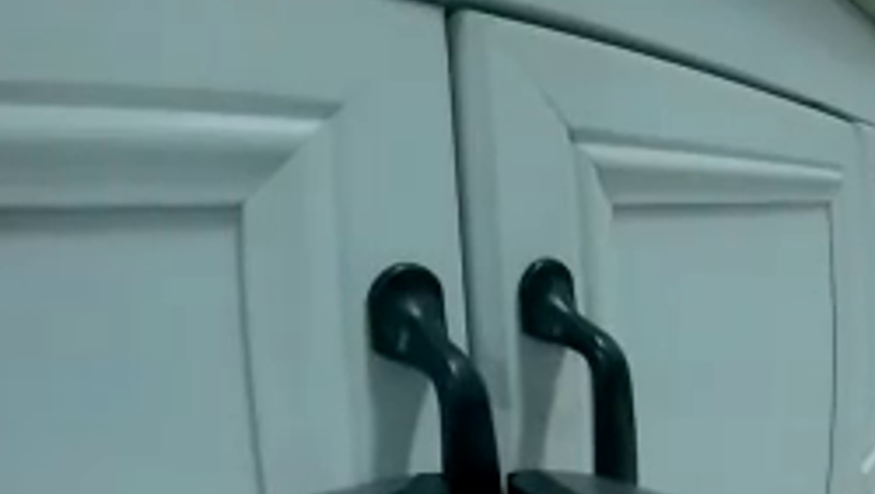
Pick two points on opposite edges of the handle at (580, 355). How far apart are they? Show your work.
Actual size: about 5.0 cm
Edges: (533, 263), (636, 465)
Size in the image = sqrt((636 - 533)^2 + (465 - 263)^2) = 227 px
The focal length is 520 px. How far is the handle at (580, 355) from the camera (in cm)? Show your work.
Depth = focal length * actual size / size in the image = 520 * 5.0 / 227 = 11.5 cm
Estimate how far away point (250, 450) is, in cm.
8.7
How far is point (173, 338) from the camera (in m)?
0.08
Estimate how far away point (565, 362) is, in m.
0.13
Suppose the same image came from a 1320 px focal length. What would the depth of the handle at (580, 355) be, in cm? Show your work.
Depth = focal length * actual size / size in the image = 1320 * 5.0 / 227 = 29.1 cm
